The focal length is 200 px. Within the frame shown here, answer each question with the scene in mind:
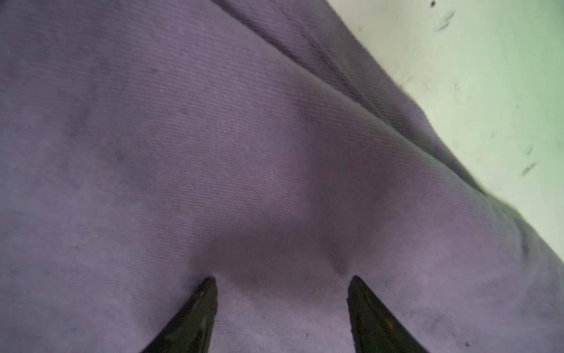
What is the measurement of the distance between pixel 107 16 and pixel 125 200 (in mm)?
65

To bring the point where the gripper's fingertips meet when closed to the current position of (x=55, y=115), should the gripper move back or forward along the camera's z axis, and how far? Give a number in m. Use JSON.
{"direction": "back", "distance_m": 0.020}

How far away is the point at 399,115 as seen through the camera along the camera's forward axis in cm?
10.1

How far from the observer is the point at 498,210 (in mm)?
113

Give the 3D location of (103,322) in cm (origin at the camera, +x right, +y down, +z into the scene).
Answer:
(-8.1, 6.4, 9.0)

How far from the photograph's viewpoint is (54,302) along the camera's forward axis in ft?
0.275

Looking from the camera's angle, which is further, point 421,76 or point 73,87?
point 421,76

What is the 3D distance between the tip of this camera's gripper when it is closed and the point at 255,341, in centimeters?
3.7

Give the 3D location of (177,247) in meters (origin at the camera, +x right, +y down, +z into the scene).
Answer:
(-0.047, 0.032, 0.091)

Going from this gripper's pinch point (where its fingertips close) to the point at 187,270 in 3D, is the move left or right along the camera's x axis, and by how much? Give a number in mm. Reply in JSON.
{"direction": "left", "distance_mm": 43}

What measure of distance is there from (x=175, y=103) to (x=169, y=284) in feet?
0.251

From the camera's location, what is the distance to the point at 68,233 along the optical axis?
81 millimetres

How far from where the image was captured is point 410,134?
10.4 cm

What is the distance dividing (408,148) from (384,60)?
42 millimetres

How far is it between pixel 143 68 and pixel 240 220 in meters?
0.069

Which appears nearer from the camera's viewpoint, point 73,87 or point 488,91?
point 73,87

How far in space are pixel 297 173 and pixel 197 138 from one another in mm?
46

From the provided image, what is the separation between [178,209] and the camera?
8.8cm

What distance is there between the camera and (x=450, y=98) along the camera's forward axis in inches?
4.11

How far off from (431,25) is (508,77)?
0.181ft

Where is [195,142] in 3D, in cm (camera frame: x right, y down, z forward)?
(-3.6, -1.2, 8.4)

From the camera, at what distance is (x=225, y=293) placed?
9.8 centimetres

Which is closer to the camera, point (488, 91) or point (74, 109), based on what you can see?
point (74, 109)

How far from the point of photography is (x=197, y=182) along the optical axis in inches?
3.44

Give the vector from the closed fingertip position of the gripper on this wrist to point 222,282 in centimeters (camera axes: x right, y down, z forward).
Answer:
(-2.8, 0.0, 0.3)
